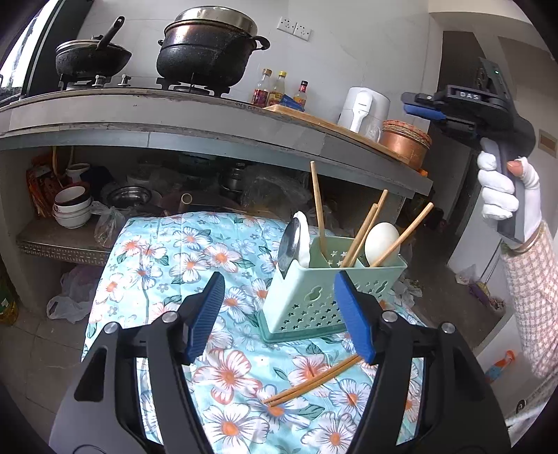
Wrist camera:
Measured from the camera, pixel (235, 92) is 81 cm away.
The camera depth at pixel (213, 307) is 9 cm.
The image puts pixel (233, 272) at a depth of 36 cm.
The actual distance between pixel (233, 272) and pixel (361, 341) is close to 31 cm.
The camera is separated from pixel (440, 109) by 17 cm.
The camera sees pixel (183, 290) at a depth of 28 cm.
